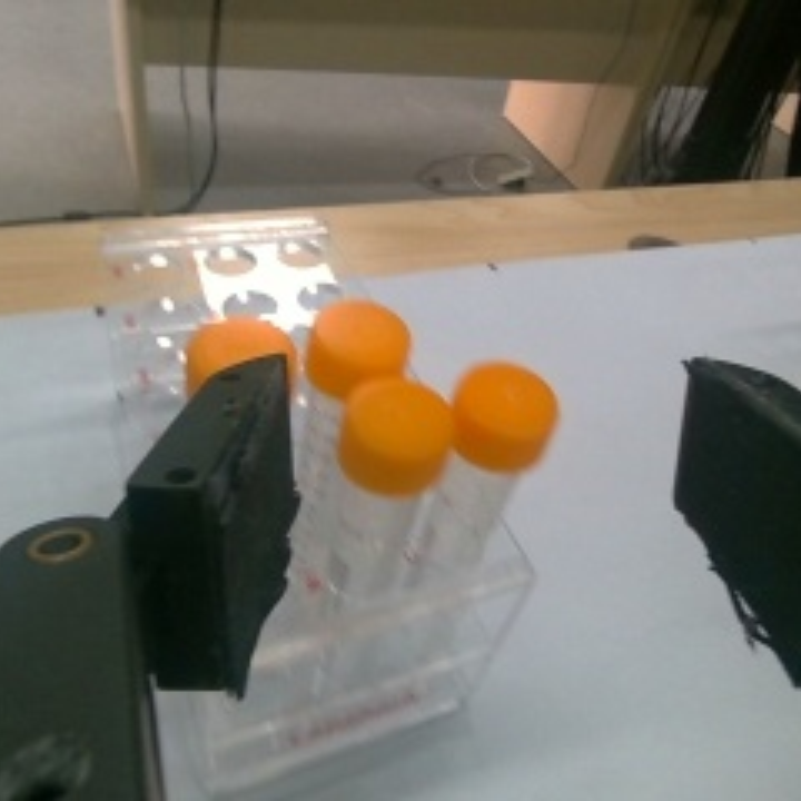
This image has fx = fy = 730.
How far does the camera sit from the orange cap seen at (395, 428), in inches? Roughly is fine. 5 inches.
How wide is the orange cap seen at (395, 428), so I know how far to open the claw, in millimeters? 19 millimeters.
